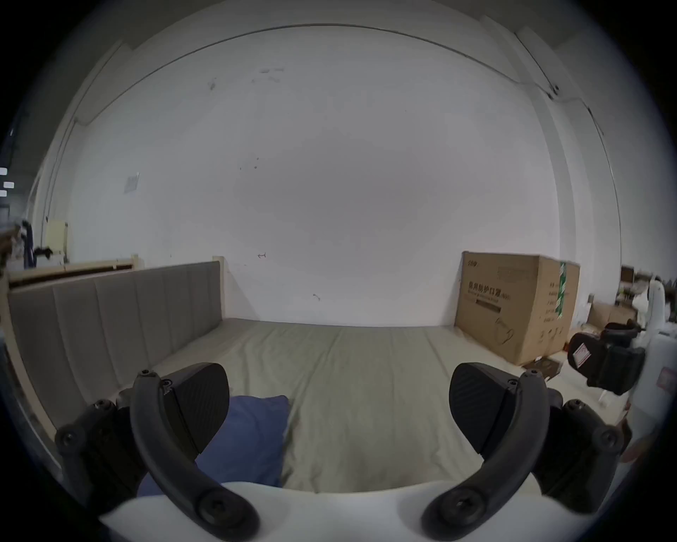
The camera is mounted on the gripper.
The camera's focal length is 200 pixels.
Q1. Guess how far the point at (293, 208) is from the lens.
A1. Close to 108.8 cm.

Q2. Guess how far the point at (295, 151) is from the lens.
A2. Close to 104.8 cm.

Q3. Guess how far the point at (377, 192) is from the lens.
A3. Close to 109.3 cm.

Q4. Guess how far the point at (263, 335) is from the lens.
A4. Close to 92.2 cm.

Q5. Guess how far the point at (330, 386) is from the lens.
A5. Close to 57.8 cm.

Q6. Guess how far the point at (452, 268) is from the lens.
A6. Close to 116.3 cm.

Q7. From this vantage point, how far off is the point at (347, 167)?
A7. Somewhere near 107.0 cm.

